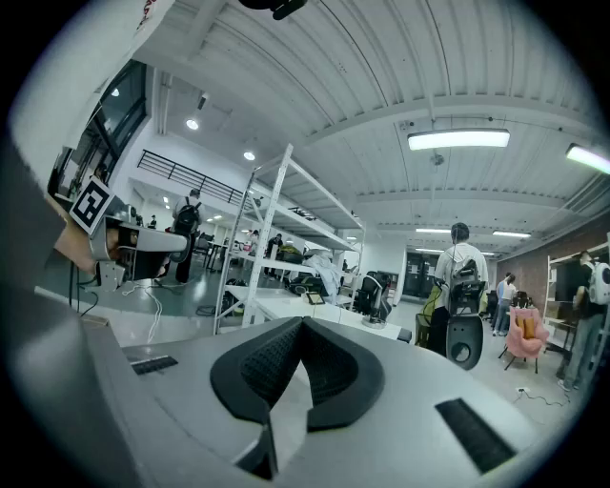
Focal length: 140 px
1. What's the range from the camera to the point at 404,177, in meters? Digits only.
2.262
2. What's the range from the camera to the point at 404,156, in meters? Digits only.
1.799
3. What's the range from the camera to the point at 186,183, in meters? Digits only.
4.682
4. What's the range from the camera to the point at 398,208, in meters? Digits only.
3.381
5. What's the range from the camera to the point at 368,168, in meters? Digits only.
2.341
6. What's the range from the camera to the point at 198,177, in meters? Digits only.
4.959
